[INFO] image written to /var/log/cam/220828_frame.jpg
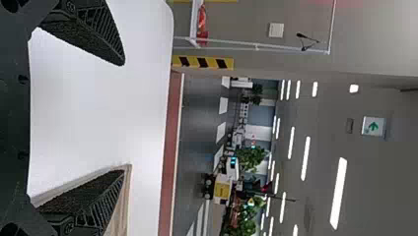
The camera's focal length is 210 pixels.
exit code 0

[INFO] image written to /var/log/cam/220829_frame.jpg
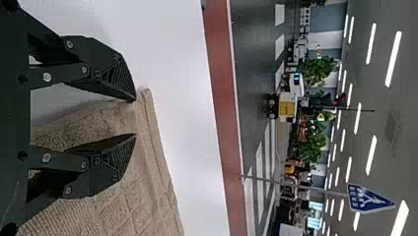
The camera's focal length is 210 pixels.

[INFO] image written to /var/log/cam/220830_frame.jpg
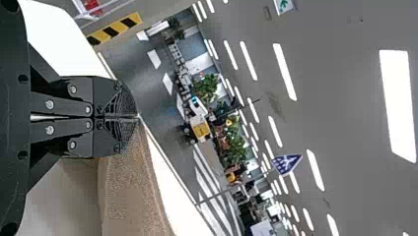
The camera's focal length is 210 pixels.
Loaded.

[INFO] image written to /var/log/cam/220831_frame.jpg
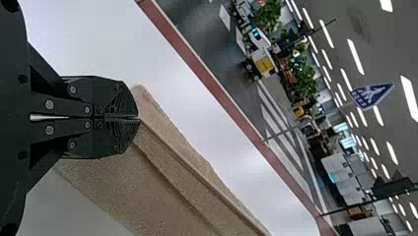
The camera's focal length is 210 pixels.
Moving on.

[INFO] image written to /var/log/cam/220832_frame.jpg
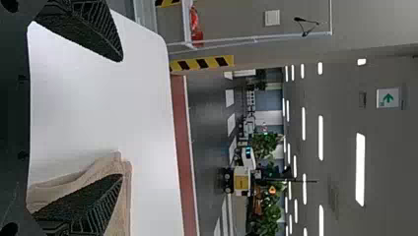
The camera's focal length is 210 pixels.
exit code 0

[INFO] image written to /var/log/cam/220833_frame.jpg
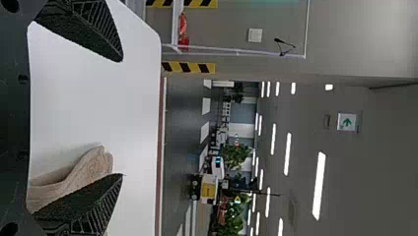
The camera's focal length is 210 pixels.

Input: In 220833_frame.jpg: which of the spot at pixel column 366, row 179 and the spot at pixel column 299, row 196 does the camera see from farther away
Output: The spot at pixel column 299, row 196.
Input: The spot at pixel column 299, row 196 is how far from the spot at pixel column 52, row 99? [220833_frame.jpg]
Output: It's about 19.0 feet.
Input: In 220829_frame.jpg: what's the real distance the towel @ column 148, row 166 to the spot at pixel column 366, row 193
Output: Roughly 11.4 feet.
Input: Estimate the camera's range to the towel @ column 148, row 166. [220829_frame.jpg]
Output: Approximately 0.8 feet.
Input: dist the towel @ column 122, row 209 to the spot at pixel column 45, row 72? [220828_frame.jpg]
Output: Roughly 0.9 feet in a straight line.
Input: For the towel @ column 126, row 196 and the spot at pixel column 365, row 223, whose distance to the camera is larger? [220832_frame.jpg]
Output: I think the spot at pixel column 365, row 223.
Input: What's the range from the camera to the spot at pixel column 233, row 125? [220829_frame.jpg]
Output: The spot at pixel column 233, row 125 sits about 10.2 feet away.
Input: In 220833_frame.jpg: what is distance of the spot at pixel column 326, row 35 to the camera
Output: 6.3 feet or so.
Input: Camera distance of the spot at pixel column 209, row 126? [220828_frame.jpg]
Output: 18.1 feet.
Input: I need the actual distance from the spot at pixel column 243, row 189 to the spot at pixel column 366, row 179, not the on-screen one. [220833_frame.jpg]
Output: The distance is about 14.1 feet.
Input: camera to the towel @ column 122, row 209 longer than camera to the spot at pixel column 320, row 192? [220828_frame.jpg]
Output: no
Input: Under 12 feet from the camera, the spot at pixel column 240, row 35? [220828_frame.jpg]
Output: yes
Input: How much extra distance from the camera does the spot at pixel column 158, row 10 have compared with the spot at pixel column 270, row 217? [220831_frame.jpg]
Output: About 7.0 feet further away.
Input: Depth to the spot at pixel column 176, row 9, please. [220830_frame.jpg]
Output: 7.6 feet from the camera.
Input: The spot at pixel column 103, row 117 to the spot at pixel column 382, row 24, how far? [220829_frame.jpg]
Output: It comes to 26.3 feet.
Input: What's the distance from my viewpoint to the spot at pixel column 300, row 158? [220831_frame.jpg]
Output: About 20.3 feet.
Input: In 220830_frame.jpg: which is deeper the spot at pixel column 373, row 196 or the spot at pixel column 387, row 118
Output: The spot at pixel column 373, row 196 sits farther back.
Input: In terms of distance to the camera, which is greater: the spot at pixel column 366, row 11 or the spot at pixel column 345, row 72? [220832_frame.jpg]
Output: It's the spot at pixel column 345, row 72.
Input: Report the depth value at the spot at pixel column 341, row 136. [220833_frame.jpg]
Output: Its depth is about 10.9 feet.
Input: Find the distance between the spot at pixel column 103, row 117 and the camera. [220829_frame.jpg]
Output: Maybe 0.6 feet.
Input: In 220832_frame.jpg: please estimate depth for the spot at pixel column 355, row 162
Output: I'd estimate 12.9 feet.
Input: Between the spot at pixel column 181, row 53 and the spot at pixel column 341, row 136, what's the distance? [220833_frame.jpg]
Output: Around 9.3 feet, point to point.
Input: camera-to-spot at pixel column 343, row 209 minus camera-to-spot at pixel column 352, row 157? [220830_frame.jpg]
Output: Looks like 4.7 feet.
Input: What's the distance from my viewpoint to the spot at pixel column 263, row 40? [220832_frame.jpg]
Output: 5.9 feet.
